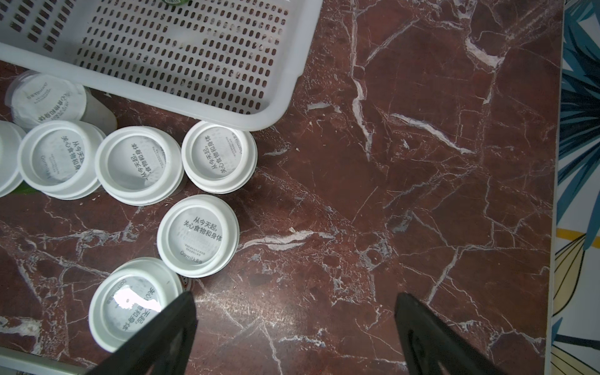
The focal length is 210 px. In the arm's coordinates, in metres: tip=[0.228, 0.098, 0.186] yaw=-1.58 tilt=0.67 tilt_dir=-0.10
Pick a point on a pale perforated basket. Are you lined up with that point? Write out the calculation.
Pale perforated basket: at (209, 60)
Where the gripper would land if lowered vertically: (285, 256)
Gap right in the image ≈ -0.110 m
Gap up in the image ≈ 0.243 m
Image right, in the arm's axes = (cos(yaw), sin(yaw)) = (cos(-1.58), sin(-1.58)) = (-0.009, -1.000)
Image up, in the arm's axes = (-sin(yaw), cos(yaw)) = (1.000, -0.009)
Move = gap right * image right + gap up * image up = -0.110 * (-0.009, -1.000) + 0.243 * (1.000, -0.009) = (0.244, 0.108) m
Target = tip + move = (0.228, 0.098) + (0.244, 0.108) = (0.472, 0.206) m
Distance to move = sqrt(0.244^2 + 0.108^2) = 0.267 m
Lined up (within 0.02 m)? 0.267 >= 0.02, so no
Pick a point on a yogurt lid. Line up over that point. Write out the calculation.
Yogurt lid: at (198, 228)
Where the gripper would land if lowered vertically: (285, 256)
Gap right in the image ≈ -0.085 m
Gap up in the image ≈ 0.030 m
Image right, in the arm's axes = (cos(yaw), sin(yaw)) = (cos(-1.58), sin(-1.58)) = (-0.009, -1.000)
Image up, in the arm's axes = (-sin(yaw), cos(yaw)) = (1.000, -0.009)
Move = gap right * image right + gap up * image up = -0.085 * (-0.009, -1.000) + 0.030 * (1.000, -0.009) = (0.031, 0.085) m
Target = tip + move = (0.228, 0.098) + (0.031, 0.085) = (0.259, 0.183) m
Distance to move = sqrt(0.031^2 + 0.085^2) = 0.090 m
Already lined up (within 0.02 m)? 0.090 >= 0.02, so no
